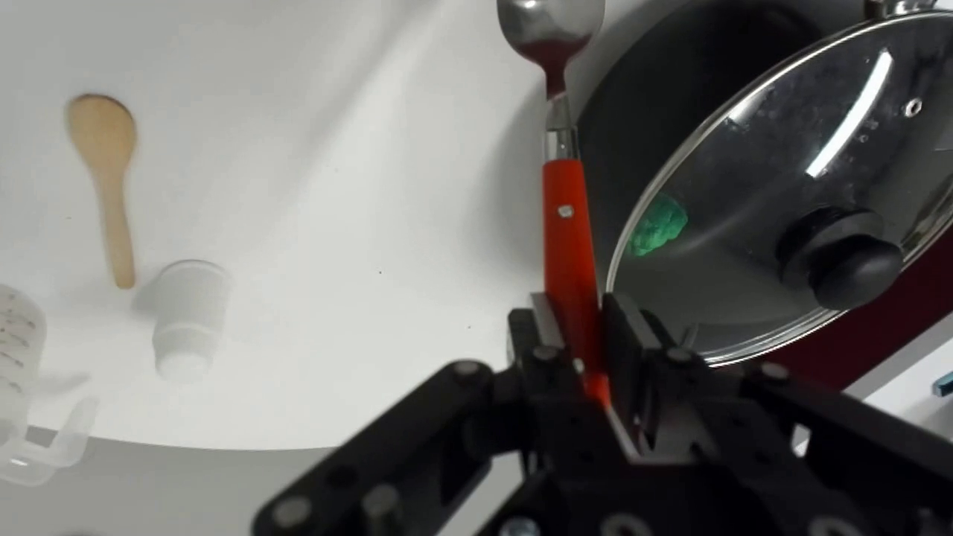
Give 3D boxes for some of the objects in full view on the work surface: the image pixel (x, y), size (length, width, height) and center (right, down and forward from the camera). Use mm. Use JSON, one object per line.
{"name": "white plastic cup", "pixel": [193, 295], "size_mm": [37, 32, 64], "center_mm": [-170, 29, 324]}

